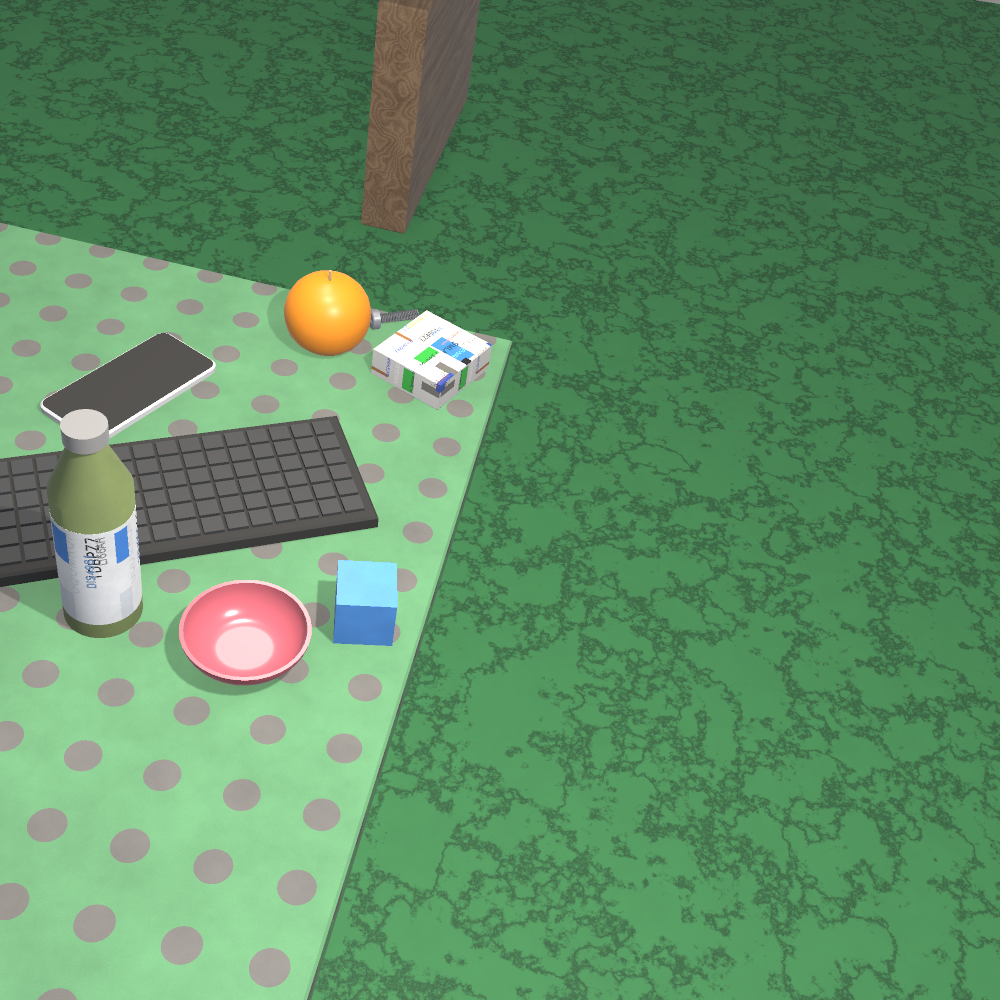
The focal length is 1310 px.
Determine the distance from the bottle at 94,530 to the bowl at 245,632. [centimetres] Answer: 14.8
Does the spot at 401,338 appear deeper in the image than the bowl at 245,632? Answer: Yes.
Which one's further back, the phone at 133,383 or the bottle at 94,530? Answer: phone
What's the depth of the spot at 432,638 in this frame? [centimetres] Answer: 199.7
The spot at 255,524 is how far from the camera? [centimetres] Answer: 103.8
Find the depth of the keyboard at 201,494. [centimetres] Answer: 105.3
